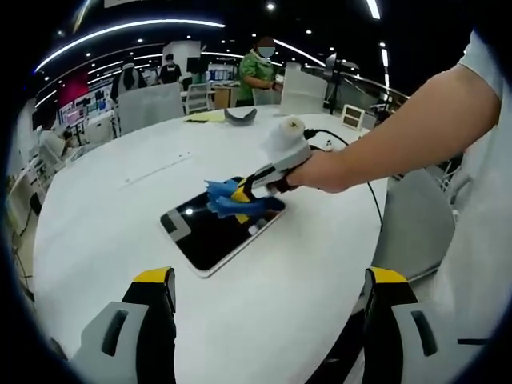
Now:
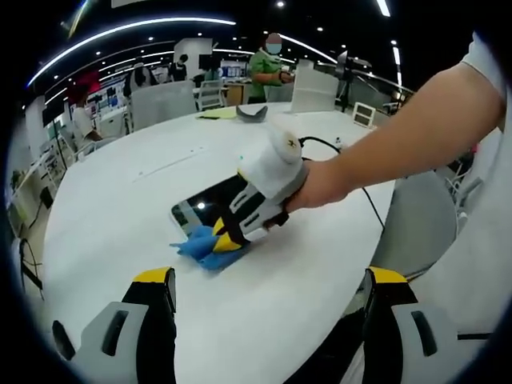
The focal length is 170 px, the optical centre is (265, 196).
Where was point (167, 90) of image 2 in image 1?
[155, 93]
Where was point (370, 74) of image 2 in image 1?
[358, 76]
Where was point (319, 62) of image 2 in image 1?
[307, 65]
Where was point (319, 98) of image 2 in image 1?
[308, 101]
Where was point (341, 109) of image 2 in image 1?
[329, 111]
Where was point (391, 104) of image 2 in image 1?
[378, 105]
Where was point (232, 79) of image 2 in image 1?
[219, 82]
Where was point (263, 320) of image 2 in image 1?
[264, 331]
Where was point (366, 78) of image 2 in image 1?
[352, 80]
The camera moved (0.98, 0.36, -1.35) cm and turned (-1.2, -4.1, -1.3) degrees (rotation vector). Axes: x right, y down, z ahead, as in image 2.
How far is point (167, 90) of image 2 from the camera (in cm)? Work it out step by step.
In image 1: (155, 93)
Lens distortion: too large to triangulate
Depth ≈ 83.1 cm
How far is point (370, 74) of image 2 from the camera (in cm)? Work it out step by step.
In image 1: (358, 76)
Lens distortion: too large to triangulate
Depth ≈ 416.9 cm
